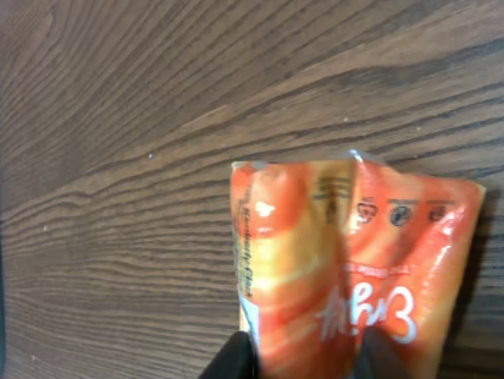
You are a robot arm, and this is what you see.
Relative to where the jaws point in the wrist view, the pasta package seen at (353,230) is thirty-two millimetres up.
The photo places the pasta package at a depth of eighty-four millimetres.
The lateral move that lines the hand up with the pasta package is twelve millimetres to the right.
